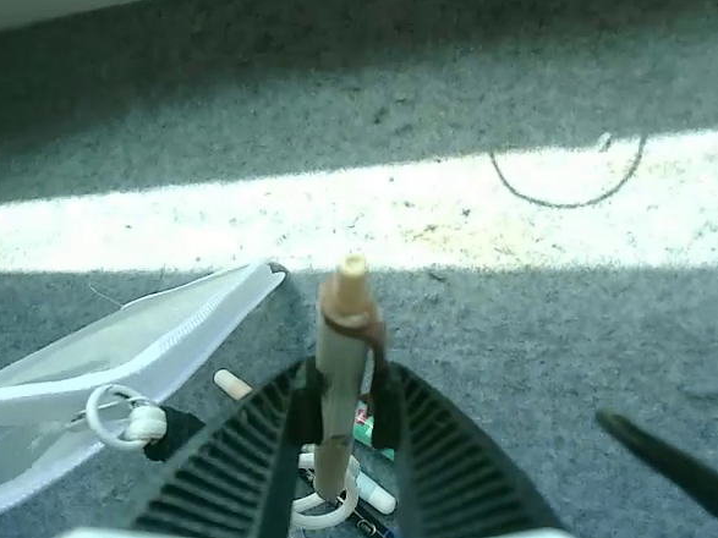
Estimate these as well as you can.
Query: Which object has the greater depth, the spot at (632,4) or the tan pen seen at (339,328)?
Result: spot at (632,4)
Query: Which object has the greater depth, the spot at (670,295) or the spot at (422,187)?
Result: spot at (422,187)
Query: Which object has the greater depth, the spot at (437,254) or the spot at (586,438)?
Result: spot at (437,254)
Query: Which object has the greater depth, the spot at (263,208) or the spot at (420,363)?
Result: spot at (263,208)
